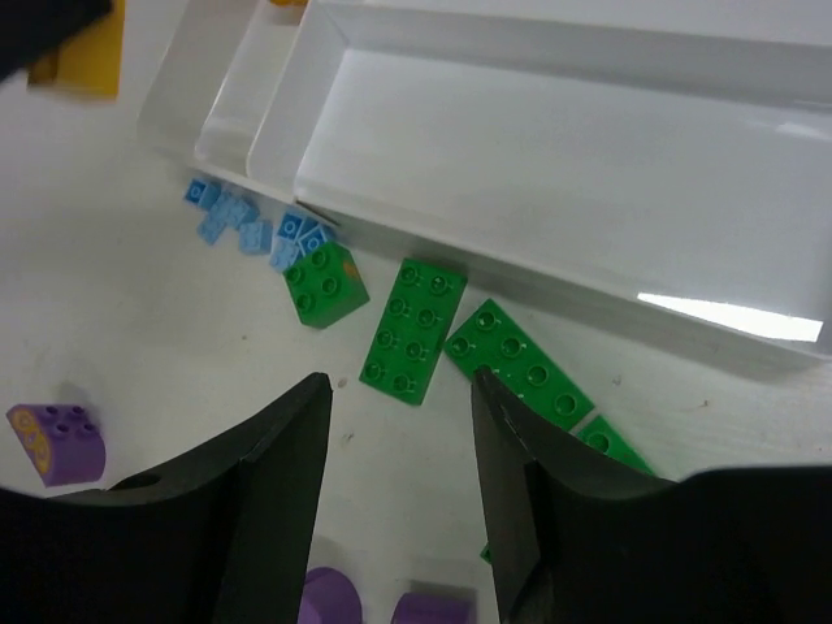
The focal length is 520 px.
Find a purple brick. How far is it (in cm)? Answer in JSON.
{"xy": [59, 436], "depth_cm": 29.9}
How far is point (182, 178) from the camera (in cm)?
33.1
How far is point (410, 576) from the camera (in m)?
0.228
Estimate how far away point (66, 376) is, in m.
0.345
